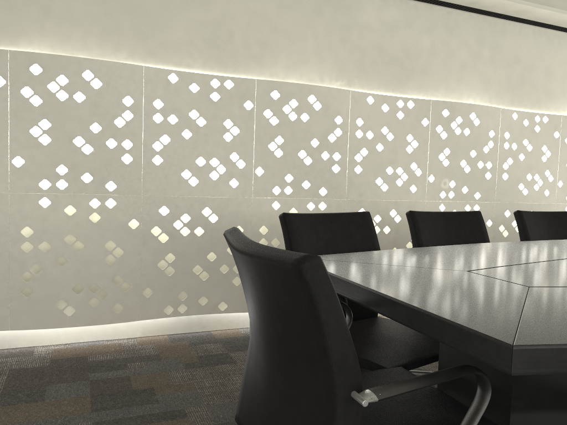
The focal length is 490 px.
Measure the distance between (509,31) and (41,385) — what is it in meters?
3.54

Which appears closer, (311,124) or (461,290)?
(461,290)

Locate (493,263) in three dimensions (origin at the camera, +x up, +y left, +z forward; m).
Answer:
(-0.14, -0.57, 1.33)

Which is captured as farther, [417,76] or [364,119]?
[417,76]

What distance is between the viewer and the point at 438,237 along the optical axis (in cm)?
204

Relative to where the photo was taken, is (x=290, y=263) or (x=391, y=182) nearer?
(x=290, y=263)

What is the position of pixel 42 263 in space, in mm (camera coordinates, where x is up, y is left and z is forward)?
(-245, 1153, 2352)

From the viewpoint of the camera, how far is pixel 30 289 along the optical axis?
2395 mm

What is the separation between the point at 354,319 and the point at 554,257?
674 mm

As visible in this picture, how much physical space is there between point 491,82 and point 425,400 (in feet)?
9.54

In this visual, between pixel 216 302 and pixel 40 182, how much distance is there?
109cm

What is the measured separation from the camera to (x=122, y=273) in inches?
98.3

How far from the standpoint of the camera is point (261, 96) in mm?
2708

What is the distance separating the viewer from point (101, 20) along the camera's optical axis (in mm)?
2428

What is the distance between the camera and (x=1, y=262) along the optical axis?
7.50ft

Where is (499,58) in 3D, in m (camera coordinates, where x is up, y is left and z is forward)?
(1.07, -1.51, 3.42)

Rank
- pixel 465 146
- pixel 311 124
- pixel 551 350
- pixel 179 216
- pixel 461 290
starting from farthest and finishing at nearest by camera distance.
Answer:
pixel 465 146, pixel 311 124, pixel 179 216, pixel 461 290, pixel 551 350

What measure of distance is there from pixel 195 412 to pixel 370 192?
5.61ft

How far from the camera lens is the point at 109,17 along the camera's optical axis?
2440mm

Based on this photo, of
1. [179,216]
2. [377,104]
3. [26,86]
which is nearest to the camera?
[26,86]

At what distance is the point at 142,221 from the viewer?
2517mm

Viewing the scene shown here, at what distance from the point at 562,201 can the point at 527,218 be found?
5.31 ft

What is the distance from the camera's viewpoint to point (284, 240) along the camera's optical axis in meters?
1.60
